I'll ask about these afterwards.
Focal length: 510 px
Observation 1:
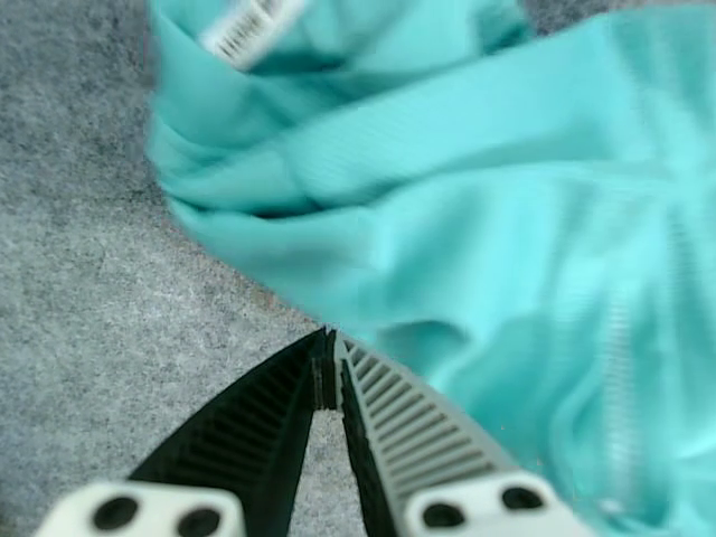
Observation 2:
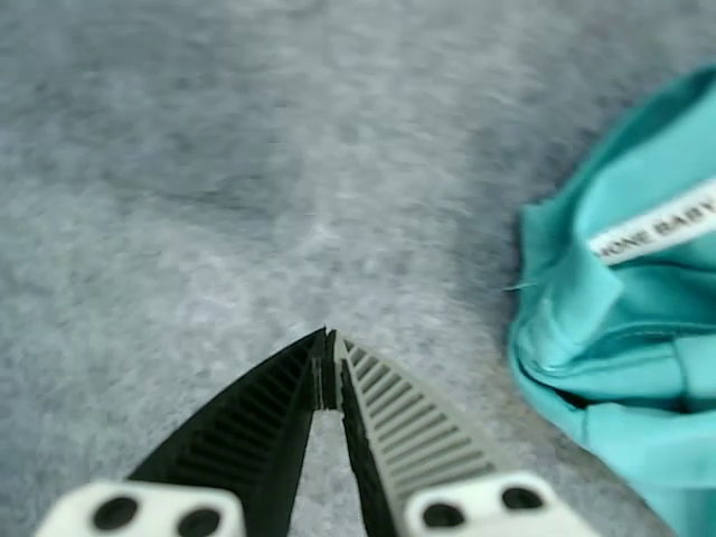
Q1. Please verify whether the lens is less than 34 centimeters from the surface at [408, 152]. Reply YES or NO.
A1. YES.

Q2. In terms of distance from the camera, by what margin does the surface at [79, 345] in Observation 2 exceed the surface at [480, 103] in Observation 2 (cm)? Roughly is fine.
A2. 2 centimeters.

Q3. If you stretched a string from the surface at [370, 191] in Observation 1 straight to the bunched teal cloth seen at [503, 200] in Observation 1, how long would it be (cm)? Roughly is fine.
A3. 3 centimeters.

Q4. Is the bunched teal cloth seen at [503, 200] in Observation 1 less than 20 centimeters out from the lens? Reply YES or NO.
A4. YES.

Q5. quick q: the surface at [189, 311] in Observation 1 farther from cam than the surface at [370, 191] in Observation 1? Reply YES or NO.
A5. YES.

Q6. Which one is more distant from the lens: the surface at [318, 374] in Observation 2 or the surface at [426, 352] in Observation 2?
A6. The surface at [426, 352] in Observation 2.

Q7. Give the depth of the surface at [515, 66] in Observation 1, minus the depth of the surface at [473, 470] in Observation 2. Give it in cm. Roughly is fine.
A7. 4 centimeters.

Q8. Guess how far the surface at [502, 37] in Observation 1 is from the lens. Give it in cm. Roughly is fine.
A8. 12 centimeters.

